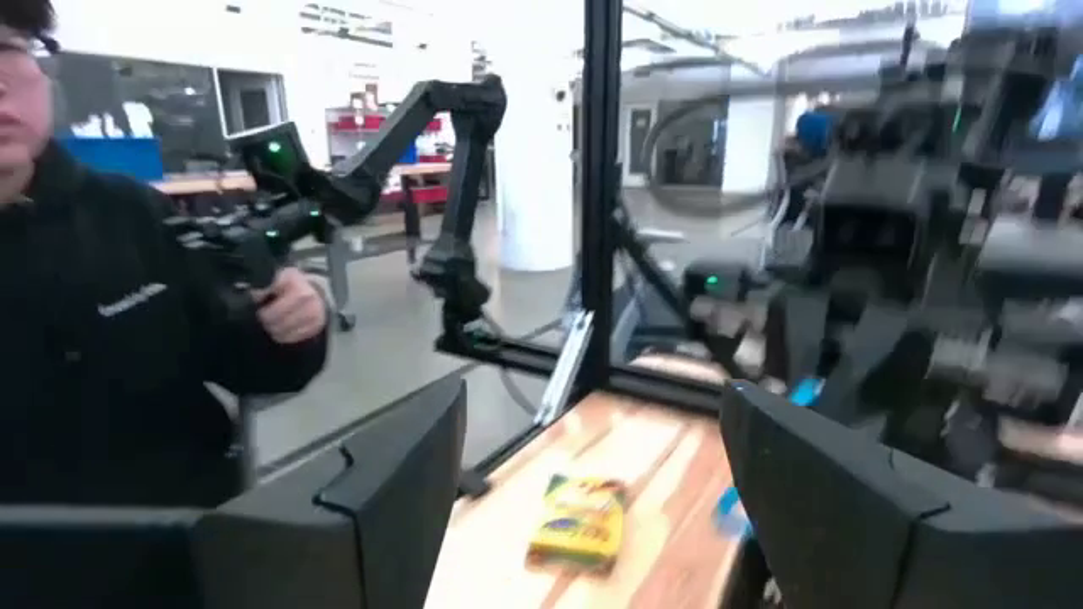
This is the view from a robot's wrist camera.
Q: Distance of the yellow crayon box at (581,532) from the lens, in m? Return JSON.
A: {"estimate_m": 0.452}
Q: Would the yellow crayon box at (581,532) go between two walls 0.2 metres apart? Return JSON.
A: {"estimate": true}
